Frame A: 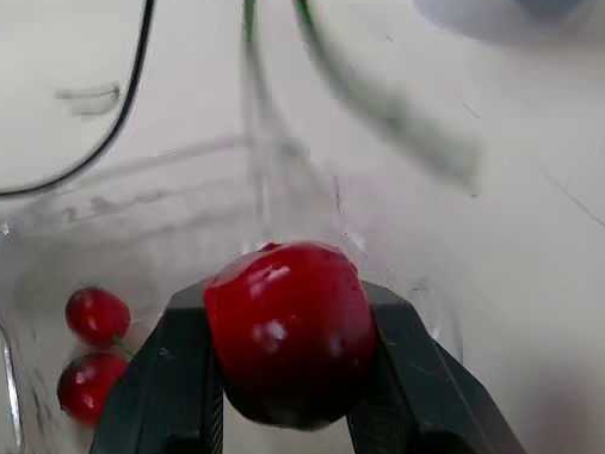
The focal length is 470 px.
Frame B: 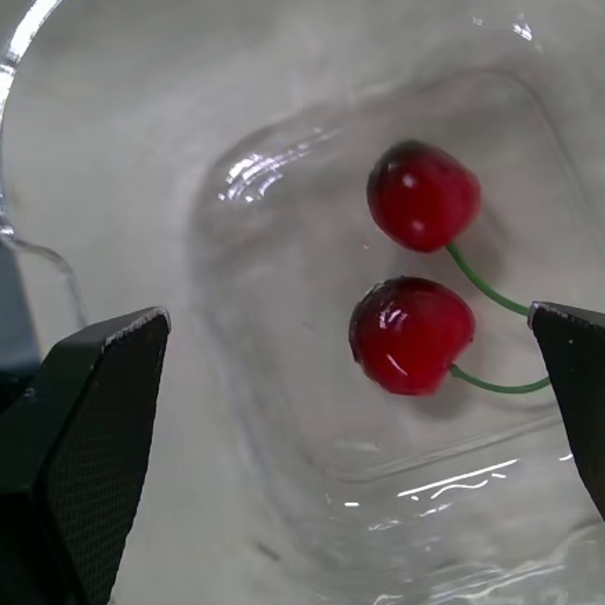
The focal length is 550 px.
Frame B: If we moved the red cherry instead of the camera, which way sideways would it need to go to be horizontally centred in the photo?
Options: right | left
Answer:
left
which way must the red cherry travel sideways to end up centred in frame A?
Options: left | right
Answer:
right
